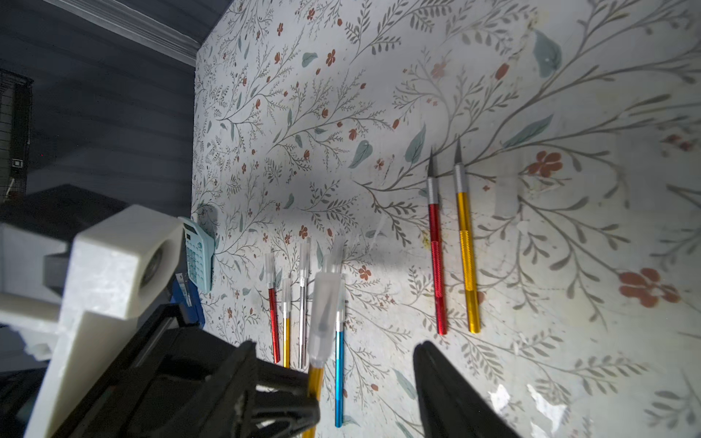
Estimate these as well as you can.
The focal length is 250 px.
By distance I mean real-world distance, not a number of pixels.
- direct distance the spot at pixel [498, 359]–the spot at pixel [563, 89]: 17 cm
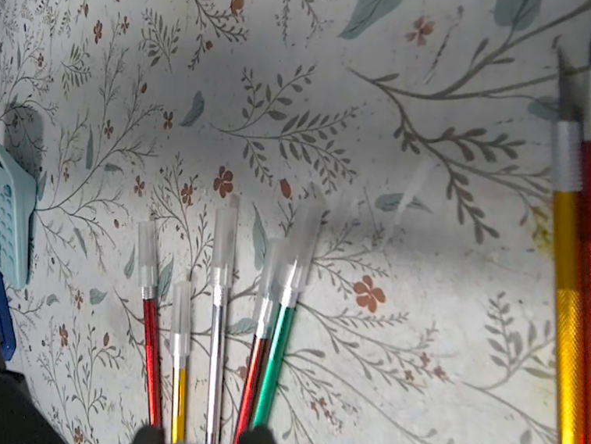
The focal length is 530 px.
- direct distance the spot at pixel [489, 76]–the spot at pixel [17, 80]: 52 cm
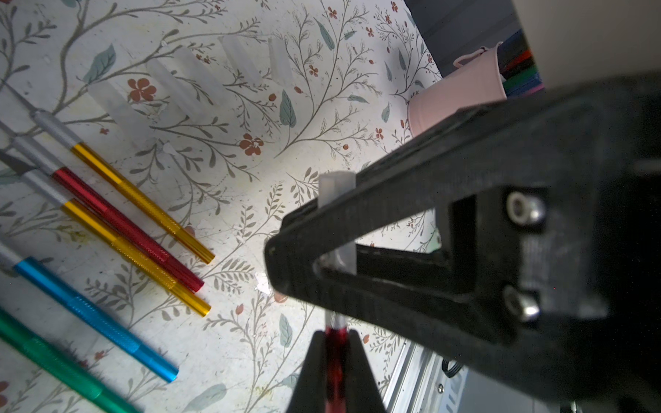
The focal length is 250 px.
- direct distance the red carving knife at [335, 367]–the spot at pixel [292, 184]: 15 cm
